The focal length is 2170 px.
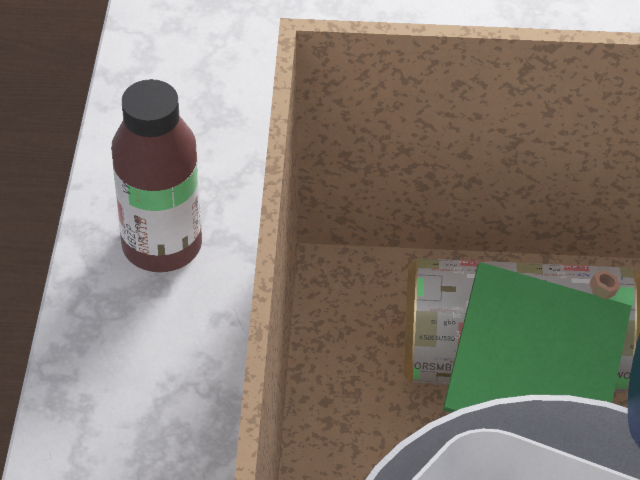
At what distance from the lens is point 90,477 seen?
112.8cm

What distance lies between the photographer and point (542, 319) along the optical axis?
43.27 inches

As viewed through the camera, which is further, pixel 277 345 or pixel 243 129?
pixel 243 129

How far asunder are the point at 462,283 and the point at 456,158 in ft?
0.258

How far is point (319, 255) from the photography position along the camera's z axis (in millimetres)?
1221

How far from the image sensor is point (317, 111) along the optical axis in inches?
45.01

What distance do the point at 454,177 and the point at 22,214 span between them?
1109 mm

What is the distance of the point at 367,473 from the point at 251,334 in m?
0.180

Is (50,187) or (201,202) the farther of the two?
(50,187)

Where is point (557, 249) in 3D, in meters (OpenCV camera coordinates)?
(0.133, 0.005, 1.218)

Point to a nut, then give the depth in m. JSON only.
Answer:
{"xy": [606, 280], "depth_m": 1.114}

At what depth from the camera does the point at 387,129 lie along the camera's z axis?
1.151 m

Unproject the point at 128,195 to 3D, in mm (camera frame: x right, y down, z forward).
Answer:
(-103, -24, 1174)

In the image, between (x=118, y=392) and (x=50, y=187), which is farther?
(x=50, y=187)

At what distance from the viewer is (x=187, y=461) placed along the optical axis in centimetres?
113.4

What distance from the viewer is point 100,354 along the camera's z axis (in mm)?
1179

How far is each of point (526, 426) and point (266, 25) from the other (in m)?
0.406

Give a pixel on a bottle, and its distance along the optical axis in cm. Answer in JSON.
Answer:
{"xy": [156, 179], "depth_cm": 115.7}

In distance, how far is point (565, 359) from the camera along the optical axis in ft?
3.584
